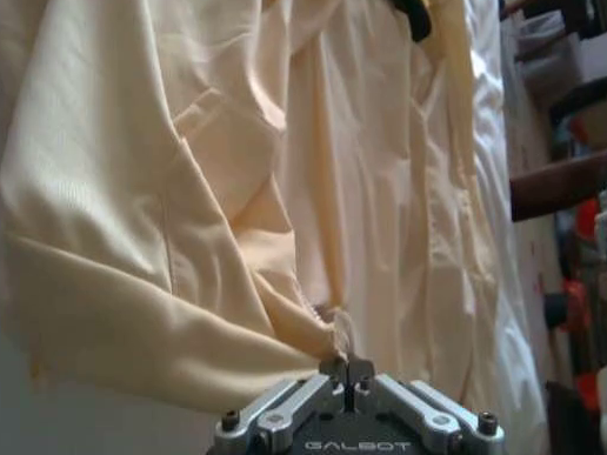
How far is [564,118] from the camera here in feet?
13.339

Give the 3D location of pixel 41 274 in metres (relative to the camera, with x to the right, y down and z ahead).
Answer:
(-0.116, 0.016, 0.176)

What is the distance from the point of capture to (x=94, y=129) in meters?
0.204

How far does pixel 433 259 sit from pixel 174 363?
343mm

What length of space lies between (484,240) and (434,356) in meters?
0.218

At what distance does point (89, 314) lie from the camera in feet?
0.601

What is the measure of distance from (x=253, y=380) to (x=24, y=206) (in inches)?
4.99

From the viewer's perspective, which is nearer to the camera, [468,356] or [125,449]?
[125,449]

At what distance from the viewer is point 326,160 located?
367mm

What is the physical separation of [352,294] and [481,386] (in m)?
0.272

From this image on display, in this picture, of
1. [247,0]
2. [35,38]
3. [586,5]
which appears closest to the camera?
[35,38]

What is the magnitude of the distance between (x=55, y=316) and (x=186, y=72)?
0.144 m

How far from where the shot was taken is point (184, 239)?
0.223 meters

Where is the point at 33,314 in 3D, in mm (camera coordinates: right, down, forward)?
(-124, 30, 181)

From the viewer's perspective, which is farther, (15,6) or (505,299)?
(505,299)

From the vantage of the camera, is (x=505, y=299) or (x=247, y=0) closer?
(x=247, y=0)

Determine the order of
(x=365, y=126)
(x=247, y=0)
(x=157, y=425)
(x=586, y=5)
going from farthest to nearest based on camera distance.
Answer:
(x=586, y=5) > (x=365, y=126) > (x=247, y=0) > (x=157, y=425)

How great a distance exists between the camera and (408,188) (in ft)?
1.544

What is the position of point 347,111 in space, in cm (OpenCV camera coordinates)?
(5.3, -10.4, 45.4)

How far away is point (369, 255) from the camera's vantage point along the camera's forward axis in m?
0.414

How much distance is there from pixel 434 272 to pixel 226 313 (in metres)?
0.303

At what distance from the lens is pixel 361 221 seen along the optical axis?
1.394 ft

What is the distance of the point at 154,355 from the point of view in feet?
0.631
